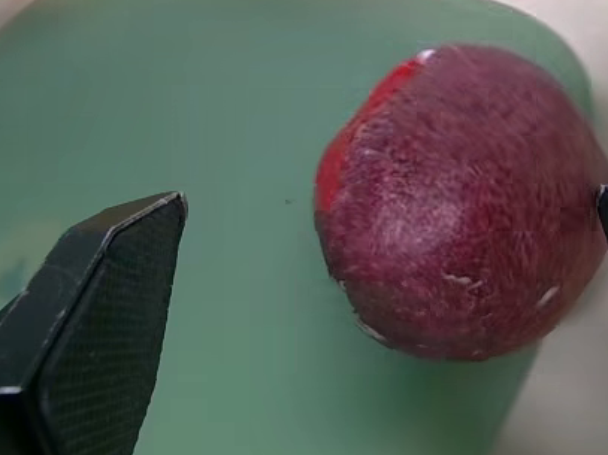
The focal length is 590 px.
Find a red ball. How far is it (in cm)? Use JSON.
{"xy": [465, 205], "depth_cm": 9.4}
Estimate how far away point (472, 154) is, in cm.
9.8
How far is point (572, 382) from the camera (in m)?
0.119
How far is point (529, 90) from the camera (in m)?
0.107
